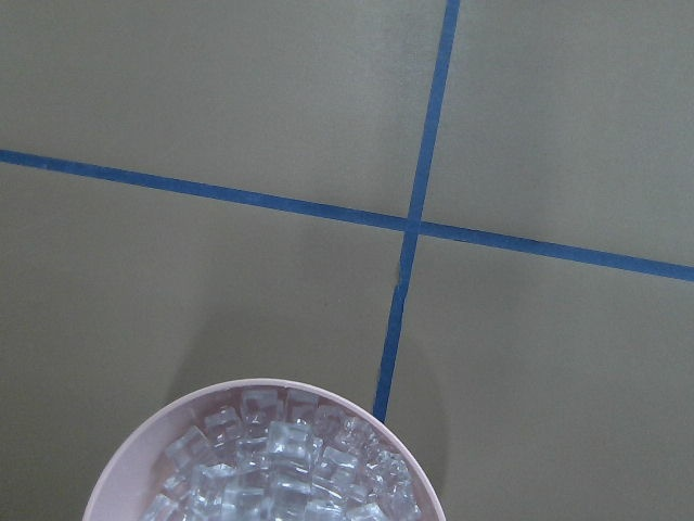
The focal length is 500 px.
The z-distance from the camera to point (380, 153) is 37.7 centimeters.
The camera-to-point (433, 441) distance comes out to 35.4 centimeters.
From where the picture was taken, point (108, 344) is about 37.6 centimeters away.
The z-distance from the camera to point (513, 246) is 36.4 centimeters.
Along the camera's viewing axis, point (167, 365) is 37.1 centimeters out.
